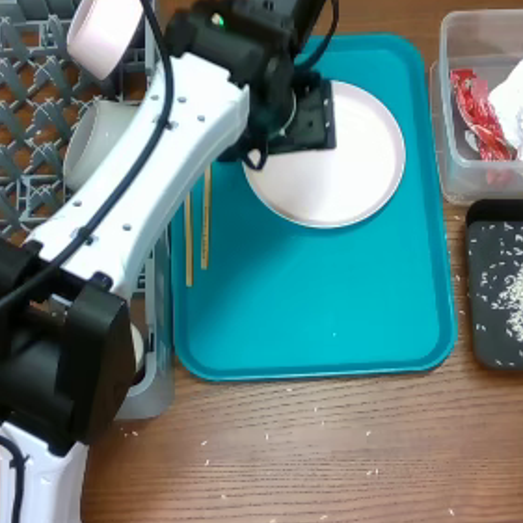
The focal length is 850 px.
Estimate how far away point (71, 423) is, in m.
0.507
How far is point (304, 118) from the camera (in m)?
0.746
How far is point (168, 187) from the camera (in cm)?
52.2
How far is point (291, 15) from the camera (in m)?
0.643
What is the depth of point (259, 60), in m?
0.565
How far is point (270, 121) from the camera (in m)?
0.696
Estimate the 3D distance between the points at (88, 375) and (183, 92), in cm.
19.0
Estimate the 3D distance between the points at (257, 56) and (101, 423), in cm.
25.8
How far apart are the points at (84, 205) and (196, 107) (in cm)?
9.8
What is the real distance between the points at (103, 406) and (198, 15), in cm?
26.7
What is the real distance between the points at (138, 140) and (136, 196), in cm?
4.0
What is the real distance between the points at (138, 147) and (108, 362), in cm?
13.2
